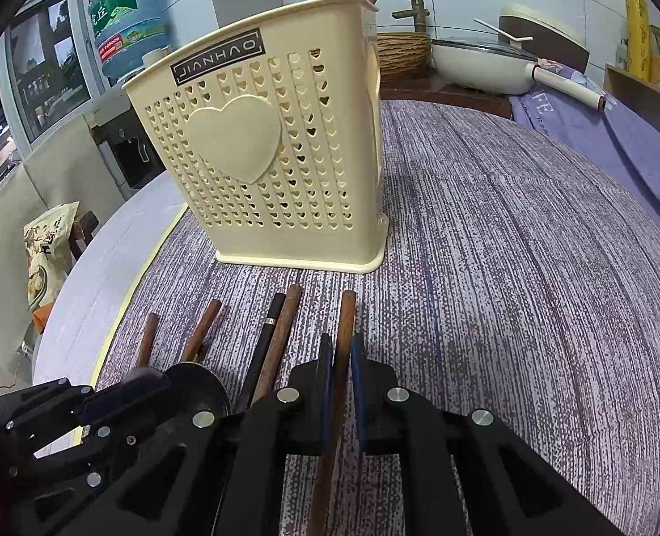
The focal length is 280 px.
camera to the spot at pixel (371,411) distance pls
7.3 cm.
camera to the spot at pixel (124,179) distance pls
83.9 cm.
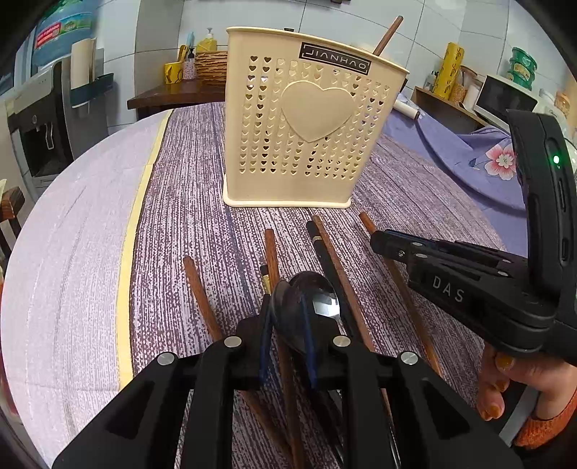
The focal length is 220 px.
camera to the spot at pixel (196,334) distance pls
11.9 cm.
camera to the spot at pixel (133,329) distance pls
10.9 cm.
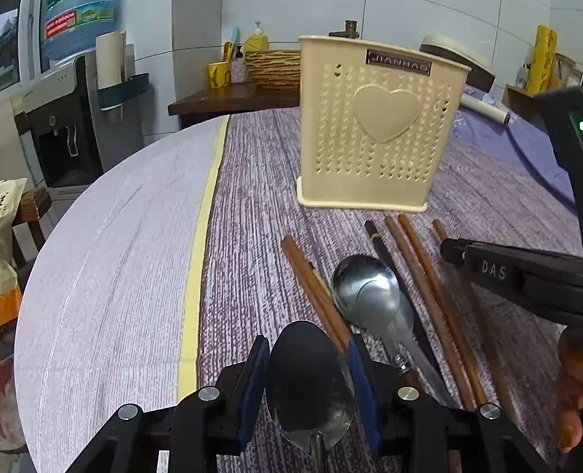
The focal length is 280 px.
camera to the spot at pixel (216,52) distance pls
95.6 cm.
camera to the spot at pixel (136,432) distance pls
5.3 cm.
